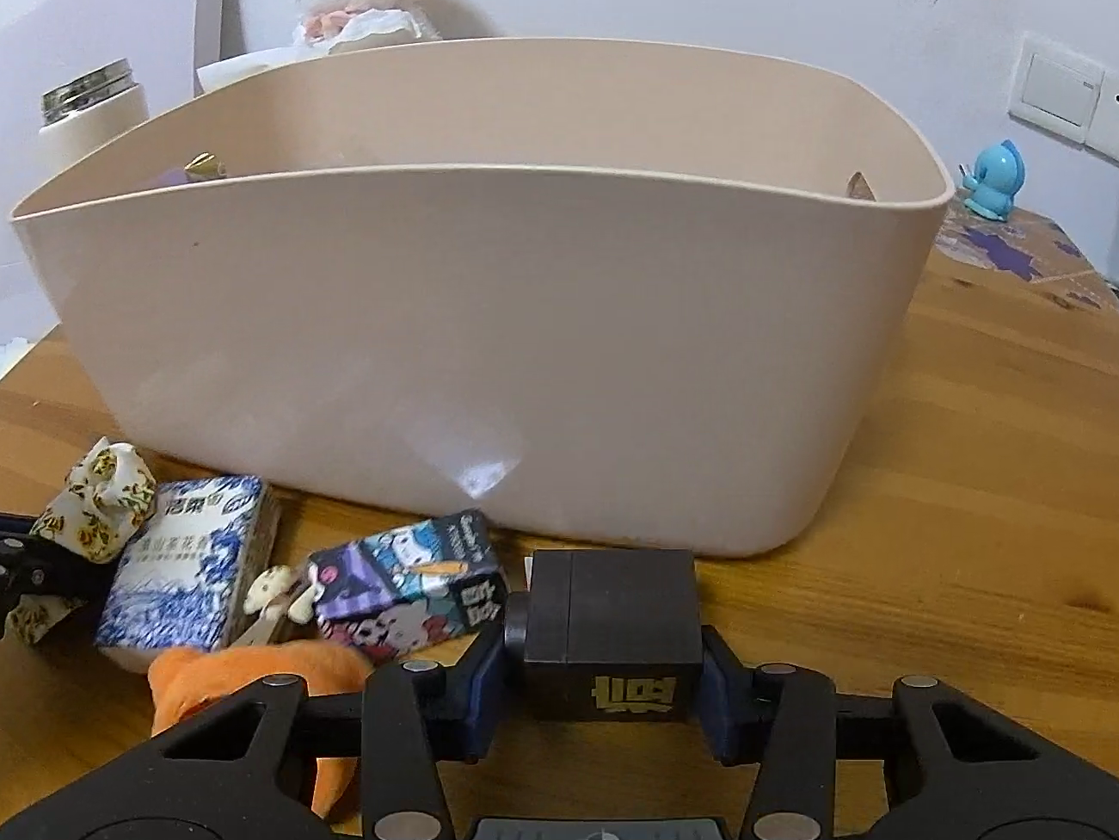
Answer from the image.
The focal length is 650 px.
Prompt: Please work out how wide the purple printed box is.
A: 1.9 inches B: 3.0 inches C: 0.8 inches D: 1.3 inches
Response: D

Prompt: how far is the purple printed box near (402, 589) from the blue figurine near (999, 170) in real life
A: 10.2 inches B: 5.0 inches C: 20.8 inches D: 2.5 inches
Response: C

Prompt: Depth to the purple printed box, please.
A: 6.1 inches B: 11.8 inches
Response: A

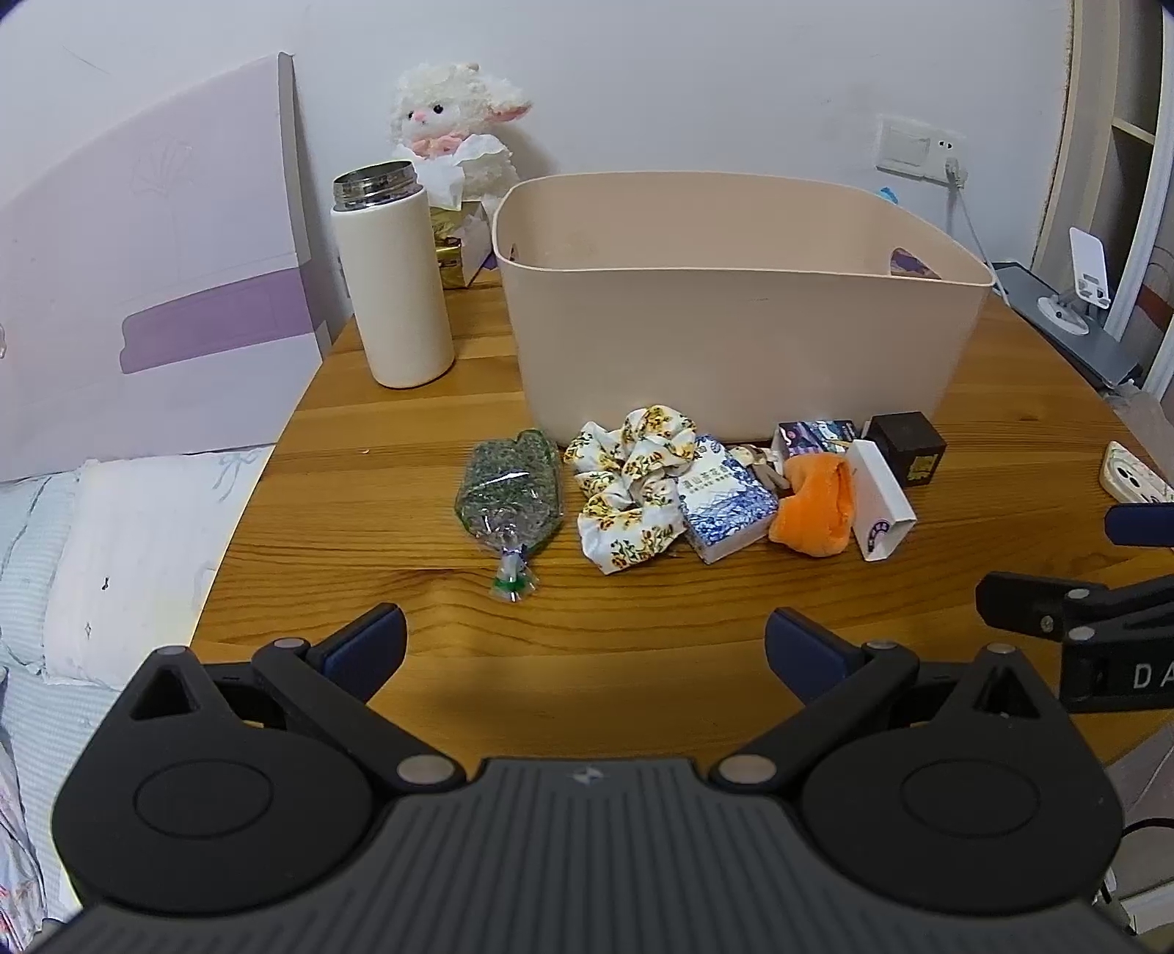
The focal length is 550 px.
Prompt: Please work out how wide the blue-and-white box is.
A: 0.5 inches B: 1.9 inches C: 1.0 inches
Response: B

Prompt: Depth to the blue-and-white box, please.
A: 9.9 inches B: 6.5 inches
Response: A

